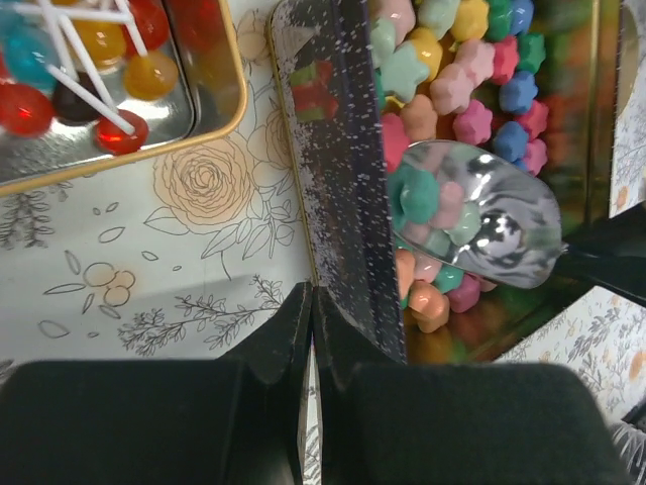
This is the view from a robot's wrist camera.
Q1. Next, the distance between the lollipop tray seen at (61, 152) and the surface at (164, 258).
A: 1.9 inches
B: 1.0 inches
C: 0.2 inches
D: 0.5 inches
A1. A: 1.9 inches

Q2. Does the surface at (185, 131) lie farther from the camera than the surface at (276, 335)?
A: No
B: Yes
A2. B: Yes

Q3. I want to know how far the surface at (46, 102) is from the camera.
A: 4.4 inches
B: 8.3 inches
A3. A: 4.4 inches

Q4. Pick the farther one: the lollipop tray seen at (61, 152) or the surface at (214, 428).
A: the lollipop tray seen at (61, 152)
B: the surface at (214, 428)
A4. A: the lollipop tray seen at (61, 152)

